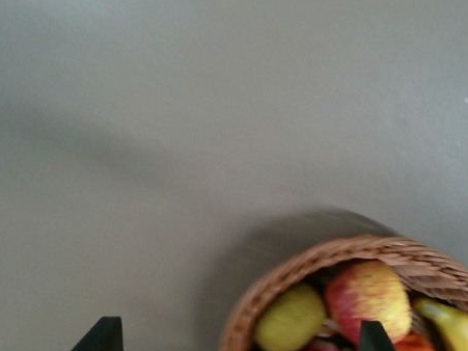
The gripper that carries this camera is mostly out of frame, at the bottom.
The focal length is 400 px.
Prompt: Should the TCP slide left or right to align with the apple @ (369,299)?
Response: Should be right.

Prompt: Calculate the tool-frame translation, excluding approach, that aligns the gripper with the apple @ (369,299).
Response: It's 8.8 cm right and 3.2 cm down in the gripper's frame.

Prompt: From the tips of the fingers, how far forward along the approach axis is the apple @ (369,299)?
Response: 13.8 cm forward.

